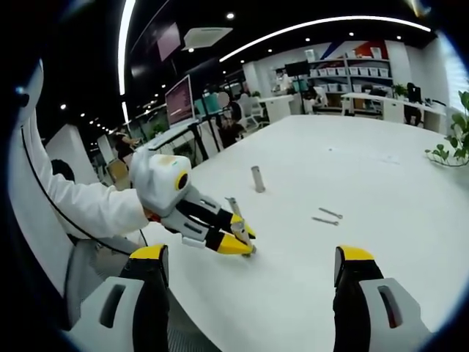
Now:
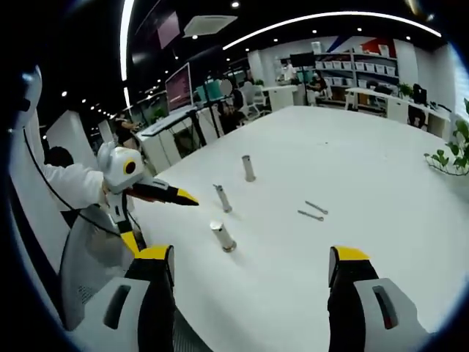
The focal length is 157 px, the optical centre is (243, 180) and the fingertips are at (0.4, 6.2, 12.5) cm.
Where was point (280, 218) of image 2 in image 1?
[295, 226]
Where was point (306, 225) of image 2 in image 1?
[321, 231]
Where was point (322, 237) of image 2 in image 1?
[339, 241]
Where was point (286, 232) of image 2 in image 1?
[303, 239]
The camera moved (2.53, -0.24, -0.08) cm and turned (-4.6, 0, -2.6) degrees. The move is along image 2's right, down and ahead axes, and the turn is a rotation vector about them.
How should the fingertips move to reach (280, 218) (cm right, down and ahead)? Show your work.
Match in image 1: (295, 226)
Lens distortion: too large to triangulate
Estimated depth ≈ 27.7 cm
Right of the camera ≈ 6.7 cm
Down from the camera ≈ 7.0 cm
From the fingertips = (right, down, depth) − fingertips = (6.7, 7.0, 27.7) − (0.4, 6.2, 12.5) = (6.3, 0.8, 15.2) cm
Between the fingers? no
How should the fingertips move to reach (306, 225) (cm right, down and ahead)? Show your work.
Match in image 1: (321, 231)
Lens distortion: too large to triangulate
Estimated depth ≈ 24.8 cm
Right of the camera ≈ 10.9 cm
Down from the camera ≈ 7.9 cm
From the fingertips = (right, down, depth) − fingertips = (10.9, 7.9, 24.8) − (0.4, 6.2, 12.5) = (10.5, 1.7, 12.3) cm
Between the fingers? no
